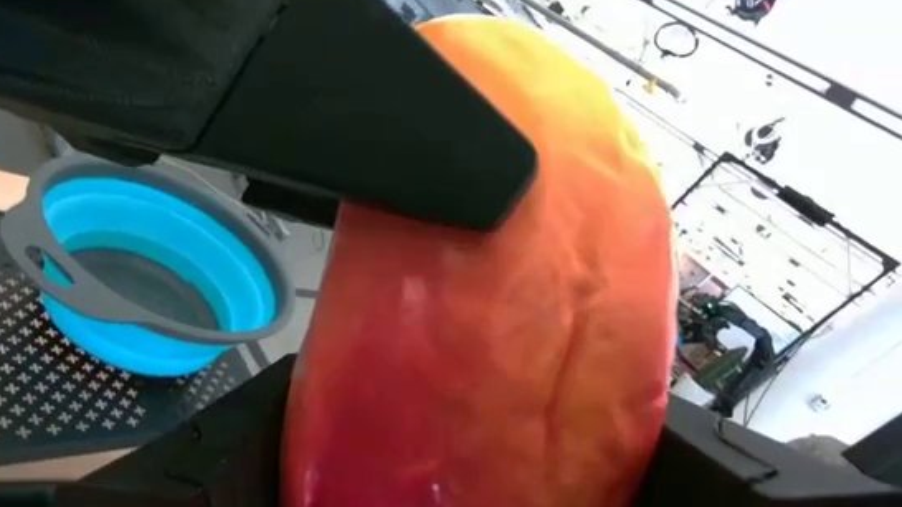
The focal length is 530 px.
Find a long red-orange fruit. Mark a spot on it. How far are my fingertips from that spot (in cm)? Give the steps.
Where the fingertips would meet: pixel (428, 373), depth ≈ 10.9 cm
Long red-orange fruit: pixel (476, 412), depth ≈ 6.7 cm
Forward = object depth - fingertip depth = 6.7 - 10.9 = -4.2 cm
Right of the fingertips ≈ 0.2 cm
Down from the fingertips ≈ -0.2 cm
Distance = √(forward² + right² + down²) = √((-4.2)² + 0.2² + (-0.2)²) = 4.2 cm
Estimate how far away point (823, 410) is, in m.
2.923
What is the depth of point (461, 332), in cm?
6.7
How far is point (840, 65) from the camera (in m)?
2.404
